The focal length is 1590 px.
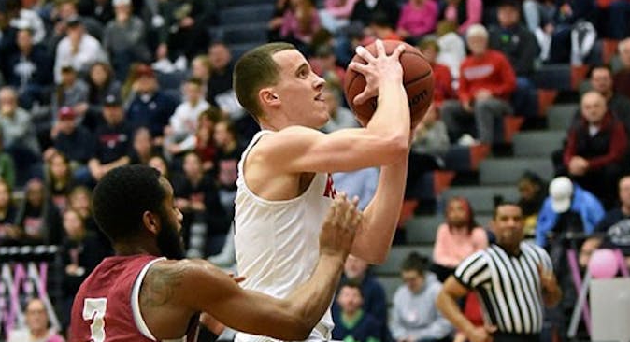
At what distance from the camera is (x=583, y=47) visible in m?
15.7

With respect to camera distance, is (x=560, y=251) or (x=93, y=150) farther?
(x=93, y=150)

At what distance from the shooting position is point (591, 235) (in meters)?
12.7

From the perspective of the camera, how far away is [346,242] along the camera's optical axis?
17.1 ft

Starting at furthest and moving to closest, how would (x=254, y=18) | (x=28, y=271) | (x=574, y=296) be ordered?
(x=254, y=18), (x=28, y=271), (x=574, y=296)

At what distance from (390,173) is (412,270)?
706 cm

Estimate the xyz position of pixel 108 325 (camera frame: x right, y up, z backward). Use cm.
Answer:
(-68, -51, -524)

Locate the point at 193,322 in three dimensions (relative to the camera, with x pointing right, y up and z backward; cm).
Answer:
(-40, -51, -529)

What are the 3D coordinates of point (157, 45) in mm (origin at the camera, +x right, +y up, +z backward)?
(-1901, 1517, -19182)

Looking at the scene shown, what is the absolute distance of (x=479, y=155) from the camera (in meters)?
15.4

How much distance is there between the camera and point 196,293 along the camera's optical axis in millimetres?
5109

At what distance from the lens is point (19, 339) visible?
14.2 m

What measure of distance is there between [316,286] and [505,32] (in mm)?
10966

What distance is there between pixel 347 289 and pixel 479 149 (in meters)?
3.00

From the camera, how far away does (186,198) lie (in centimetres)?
1512

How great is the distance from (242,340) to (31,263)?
9.54 m

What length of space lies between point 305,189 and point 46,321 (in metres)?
8.57

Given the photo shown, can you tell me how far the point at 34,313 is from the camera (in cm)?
1410

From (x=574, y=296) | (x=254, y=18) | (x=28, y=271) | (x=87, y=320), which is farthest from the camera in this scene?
(x=254, y=18)

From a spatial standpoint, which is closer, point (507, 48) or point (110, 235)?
point (110, 235)

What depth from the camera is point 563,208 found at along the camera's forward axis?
1329cm

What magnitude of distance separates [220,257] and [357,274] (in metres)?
1.94

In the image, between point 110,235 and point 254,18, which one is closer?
point 110,235
